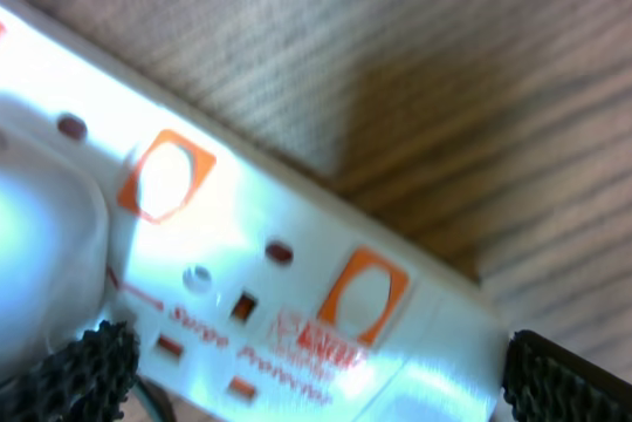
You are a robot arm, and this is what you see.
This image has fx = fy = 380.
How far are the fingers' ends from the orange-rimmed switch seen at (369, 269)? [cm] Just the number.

2.4

